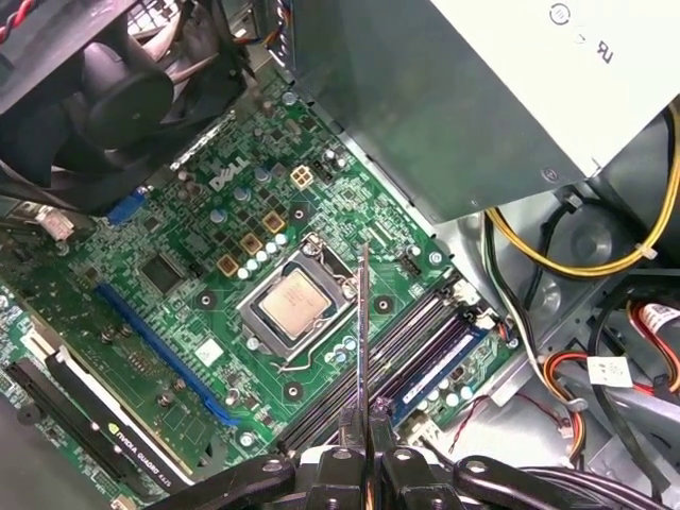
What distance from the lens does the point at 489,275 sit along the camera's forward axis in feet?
0.851

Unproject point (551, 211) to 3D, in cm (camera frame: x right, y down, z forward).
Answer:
(14.3, -3.3, 28.1)

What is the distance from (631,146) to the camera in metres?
0.229

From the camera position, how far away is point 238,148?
25.3cm

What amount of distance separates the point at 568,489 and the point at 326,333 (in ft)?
0.482

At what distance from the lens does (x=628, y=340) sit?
27.0cm

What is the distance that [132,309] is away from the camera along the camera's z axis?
24.4 centimetres

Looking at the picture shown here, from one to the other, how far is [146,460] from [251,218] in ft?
0.449

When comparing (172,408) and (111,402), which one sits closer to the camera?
(111,402)

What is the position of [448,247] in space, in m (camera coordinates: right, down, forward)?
(0.072, -0.009, 0.274)

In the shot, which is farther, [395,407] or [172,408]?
[395,407]

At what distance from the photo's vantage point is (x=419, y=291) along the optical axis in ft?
0.858

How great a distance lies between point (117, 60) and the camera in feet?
0.445

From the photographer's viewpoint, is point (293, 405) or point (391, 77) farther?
point (293, 405)

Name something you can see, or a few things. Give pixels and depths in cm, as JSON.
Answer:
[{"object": "fan", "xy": [118, 86], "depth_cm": 13.7}, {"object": "grey power supply", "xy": [468, 96], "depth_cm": 13.9}, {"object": "processor socket", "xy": [292, 303], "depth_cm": 24.8}]

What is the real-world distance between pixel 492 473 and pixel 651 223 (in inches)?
9.55

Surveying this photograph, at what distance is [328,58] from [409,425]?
20.5cm

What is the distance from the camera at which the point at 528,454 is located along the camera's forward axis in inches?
11.11
